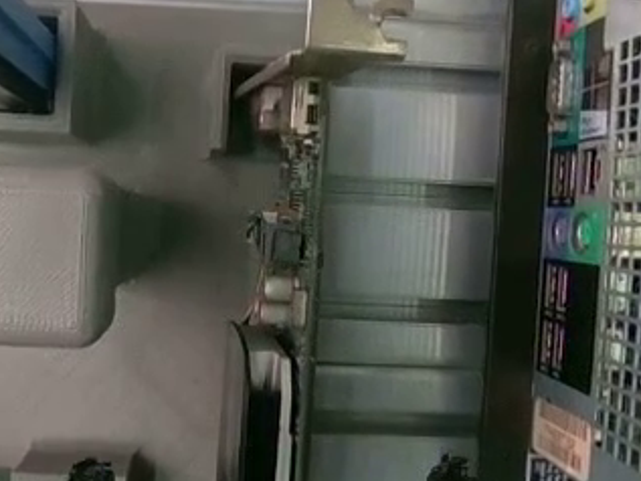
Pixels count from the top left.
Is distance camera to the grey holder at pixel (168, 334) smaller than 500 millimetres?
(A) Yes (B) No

A

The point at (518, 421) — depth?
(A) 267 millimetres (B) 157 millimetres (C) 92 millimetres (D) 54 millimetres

A

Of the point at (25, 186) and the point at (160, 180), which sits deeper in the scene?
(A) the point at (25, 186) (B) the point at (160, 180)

B

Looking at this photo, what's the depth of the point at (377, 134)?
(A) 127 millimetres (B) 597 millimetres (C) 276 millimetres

C

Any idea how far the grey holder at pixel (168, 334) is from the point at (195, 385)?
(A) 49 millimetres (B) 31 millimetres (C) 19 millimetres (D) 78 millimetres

C

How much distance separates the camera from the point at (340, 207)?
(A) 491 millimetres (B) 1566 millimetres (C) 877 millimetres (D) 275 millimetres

D

